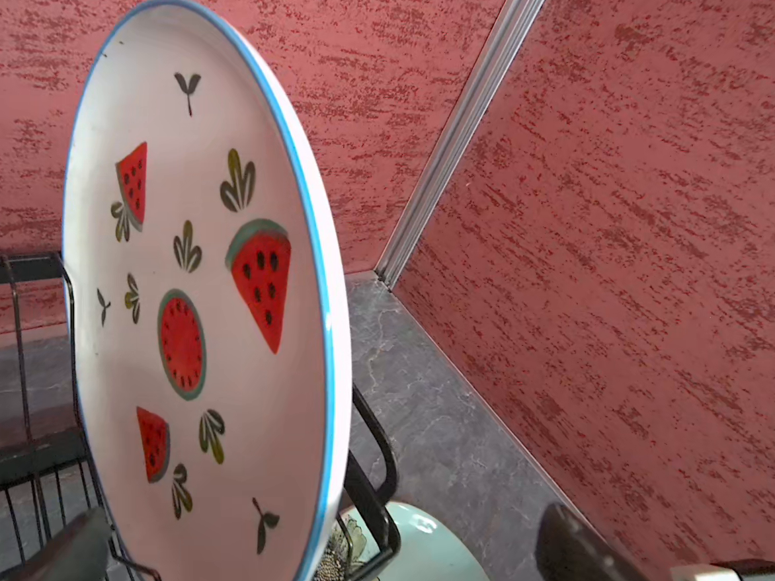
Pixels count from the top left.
Relative to the gripper, how far over to the left or right is the upright watermelon plate near (200, 295) (inches)? Reply in plain English. -> Measured left/right from the fingertips, the upright watermelon plate near (200, 295) sits 1.6 inches left.
Given the wrist camera frame, should the end effector be moved up or down to point directly at the upright watermelon plate near (200, 295)? Reply in plain English. -> As shown by the wrist cam, the gripper reaches the upright watermelon plate near (200, 295) in aim by moving up.
The upright watermelon plate near (200, 295) — how far ahead of the fingertips along the approach axis (inches)? Reply in plain English. -> The forward offset of the upright watermelon plate near (200, 295) from the gripper's fingertips along the gripper's axis is 3.1 inches.
